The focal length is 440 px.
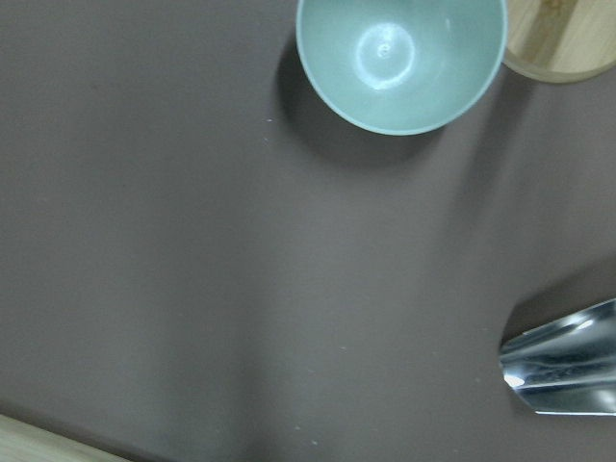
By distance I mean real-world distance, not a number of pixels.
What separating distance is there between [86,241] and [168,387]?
0.132 m

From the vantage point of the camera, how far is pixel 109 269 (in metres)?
0.343

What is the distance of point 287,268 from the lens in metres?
0.348

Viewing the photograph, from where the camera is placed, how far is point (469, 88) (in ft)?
0.973

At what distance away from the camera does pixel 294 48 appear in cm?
33.1

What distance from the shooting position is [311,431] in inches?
14.25

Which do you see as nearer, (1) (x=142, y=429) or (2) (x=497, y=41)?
(2) (x=497, y=41)

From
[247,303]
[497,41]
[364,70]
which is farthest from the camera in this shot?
[247,303]

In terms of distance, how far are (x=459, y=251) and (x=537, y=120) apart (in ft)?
0.383

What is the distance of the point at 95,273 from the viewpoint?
1.126ft

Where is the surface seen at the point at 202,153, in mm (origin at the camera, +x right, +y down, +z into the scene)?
(-81, -58, 337)

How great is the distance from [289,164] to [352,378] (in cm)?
17.9

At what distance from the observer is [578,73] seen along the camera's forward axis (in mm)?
333

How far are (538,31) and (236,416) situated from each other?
0.376 m

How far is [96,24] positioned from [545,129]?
0.346 metres

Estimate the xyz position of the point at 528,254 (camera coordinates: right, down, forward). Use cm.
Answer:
(17.4, 2.0, 35.3)

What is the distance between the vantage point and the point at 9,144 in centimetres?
33.2

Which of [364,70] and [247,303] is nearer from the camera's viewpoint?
[364,70]

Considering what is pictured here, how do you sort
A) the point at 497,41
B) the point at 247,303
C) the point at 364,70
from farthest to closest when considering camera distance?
the point at 247,303 → the point at 364,70 → the point at 497,41

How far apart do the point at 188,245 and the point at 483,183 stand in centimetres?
23.4

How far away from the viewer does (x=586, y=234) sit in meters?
0.353

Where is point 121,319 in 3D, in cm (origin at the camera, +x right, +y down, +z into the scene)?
(-14.6, 7.0, 34.8)

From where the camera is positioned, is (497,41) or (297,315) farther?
(297,315)
